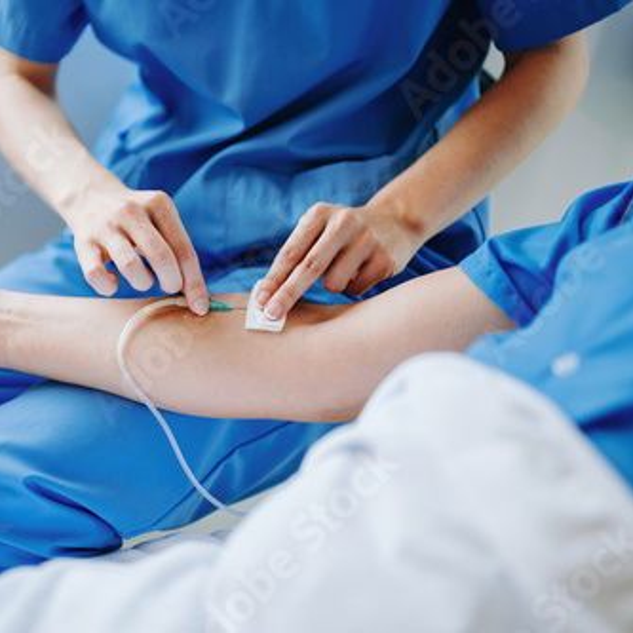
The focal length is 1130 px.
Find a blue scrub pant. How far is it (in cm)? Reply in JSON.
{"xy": [12, 460], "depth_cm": 76.2}
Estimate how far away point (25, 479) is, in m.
0.752
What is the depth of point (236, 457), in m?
0.832
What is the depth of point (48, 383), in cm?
84.2
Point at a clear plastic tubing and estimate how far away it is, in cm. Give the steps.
Location: (147, 400)
Opposite edges: (143, 308), (217, 508)
Apparent size = √((217 - 143)² + (508 - 308)²) = 213 px
Physical size ≈ 15.2 cm
Distance from the camera = focal length · physical size / apparent size = 1130 · 15.2 / 213 = 80.6 cm
